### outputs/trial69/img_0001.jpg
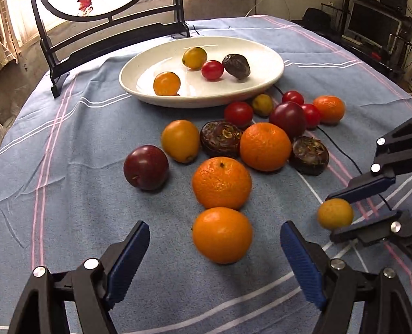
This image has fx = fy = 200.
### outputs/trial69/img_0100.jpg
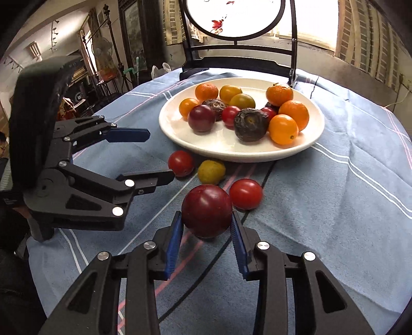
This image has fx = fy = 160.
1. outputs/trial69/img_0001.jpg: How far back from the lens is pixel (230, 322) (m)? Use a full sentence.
From where the picture was taken, pixel (230, 322) is about 0.099 m away.
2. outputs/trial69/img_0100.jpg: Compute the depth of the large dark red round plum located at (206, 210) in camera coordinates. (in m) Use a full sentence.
The camera depth at the large dark red round plum located at (206, 210) is 0.104 m.
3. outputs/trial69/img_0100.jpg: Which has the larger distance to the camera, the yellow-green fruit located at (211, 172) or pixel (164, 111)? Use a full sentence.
Of the yellow-green fruit located at (211, 172) and pixel (164, 111), the one with the larger depth is pixel (164, 111).
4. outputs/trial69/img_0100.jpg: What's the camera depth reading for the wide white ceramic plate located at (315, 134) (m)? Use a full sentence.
The wide white ceramic plate located at (315, 134) appears at a camera distance of 0.155 m.
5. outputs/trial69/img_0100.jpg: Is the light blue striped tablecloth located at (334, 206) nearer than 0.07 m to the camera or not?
No.
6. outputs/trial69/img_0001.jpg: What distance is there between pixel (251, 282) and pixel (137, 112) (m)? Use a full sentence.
Going straight from pixel (251, 282) to pixel (137, 112) covers 0.236 m.
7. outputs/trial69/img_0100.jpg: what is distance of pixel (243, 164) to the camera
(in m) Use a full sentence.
The camera sees pixel (243, 164) at a depth of 0.179 m.
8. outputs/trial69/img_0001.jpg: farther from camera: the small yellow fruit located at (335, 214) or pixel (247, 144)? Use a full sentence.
Checking the small yellow fruit located at (335, 214) against pixel (247, 144), the farther from the camera turns out to be pixel (247, 144).
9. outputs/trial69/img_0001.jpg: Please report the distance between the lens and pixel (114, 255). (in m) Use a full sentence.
Judging by eye, pixel (114, 255) is 0.078 m from the camera.
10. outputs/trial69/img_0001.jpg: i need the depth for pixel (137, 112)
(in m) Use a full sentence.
The estimated depth of pixel (137, 112) from the camera is 0.249 m.
